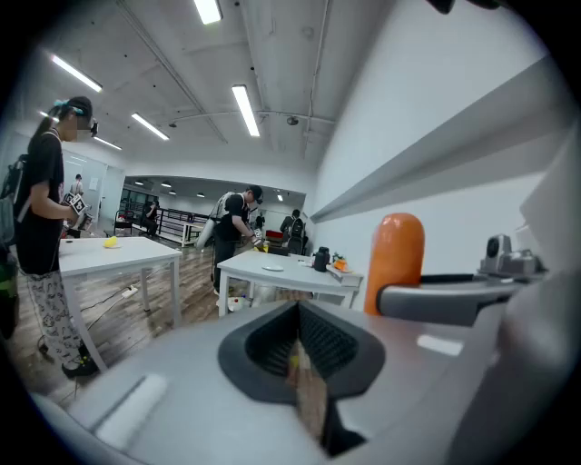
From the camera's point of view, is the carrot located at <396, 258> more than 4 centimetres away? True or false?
true

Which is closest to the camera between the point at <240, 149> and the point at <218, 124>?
the point at <218, 124>

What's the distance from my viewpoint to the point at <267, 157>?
356 centimetres

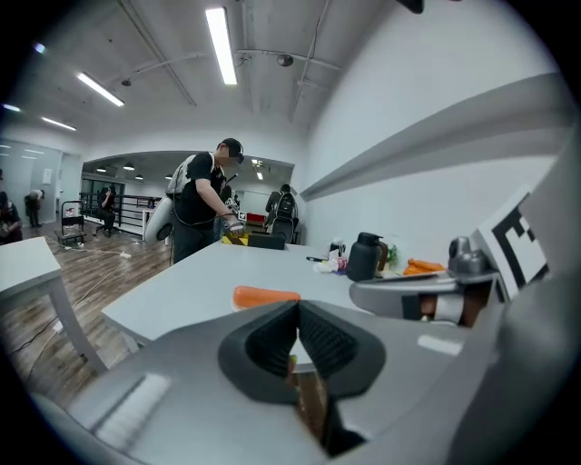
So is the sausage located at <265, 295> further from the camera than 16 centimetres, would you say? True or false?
true

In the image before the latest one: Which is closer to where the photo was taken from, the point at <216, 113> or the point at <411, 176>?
the point at <411, 176>

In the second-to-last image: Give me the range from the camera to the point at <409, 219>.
9 centimetres

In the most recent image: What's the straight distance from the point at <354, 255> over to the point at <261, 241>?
56 centimetres

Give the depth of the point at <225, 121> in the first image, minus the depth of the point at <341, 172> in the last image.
137 centimetres

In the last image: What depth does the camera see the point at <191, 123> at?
220 centimetres

